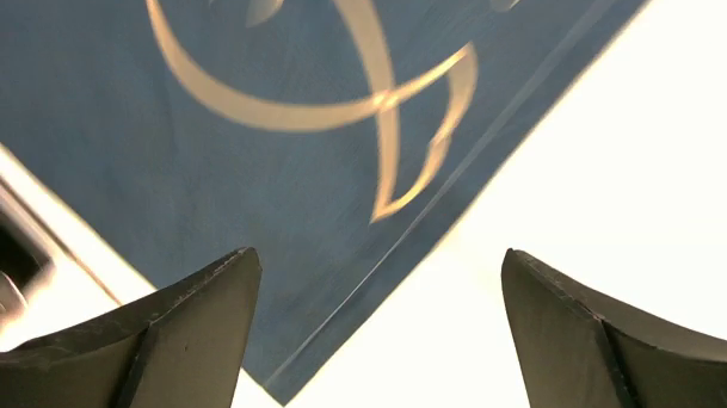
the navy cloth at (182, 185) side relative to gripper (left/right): left
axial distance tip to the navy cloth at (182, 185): 9.8 centimetres
